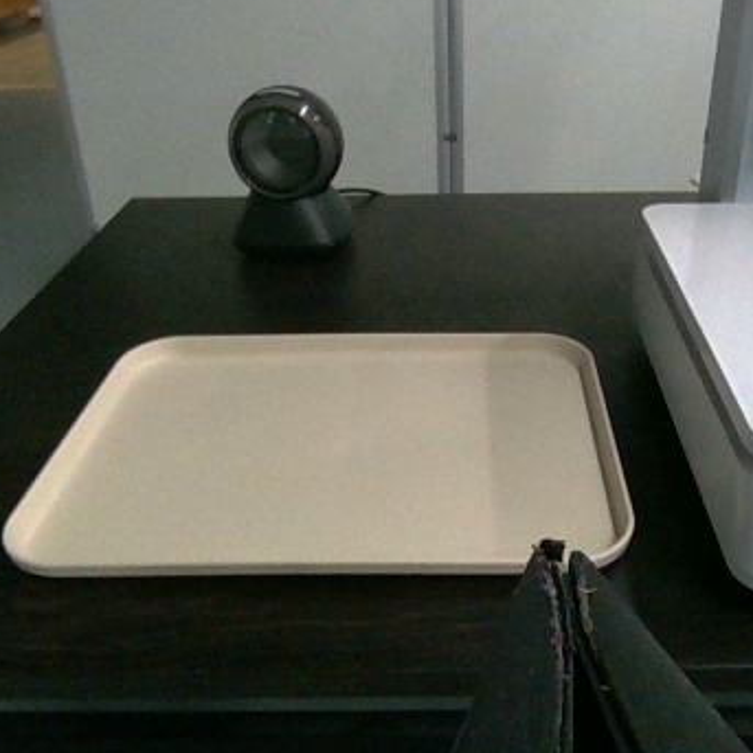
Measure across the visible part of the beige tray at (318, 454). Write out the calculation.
True size ~ 30.3 cm
Edges: (55, 454), (615, 454)
Size in pixels = 615 - 55 = 560 px
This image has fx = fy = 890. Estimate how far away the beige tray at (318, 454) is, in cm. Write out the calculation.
Depth = focal length * true size / size in pixels = 890 * 30.3 / 560 = 48.2 cm
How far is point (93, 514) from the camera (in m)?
0.448
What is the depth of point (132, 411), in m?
0.530
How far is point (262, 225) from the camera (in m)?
0.728
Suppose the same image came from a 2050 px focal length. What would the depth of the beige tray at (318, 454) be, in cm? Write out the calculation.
Depth = focal length * true size / size in pixels = 2050 * 30.3 / 560 = 110.9 cm
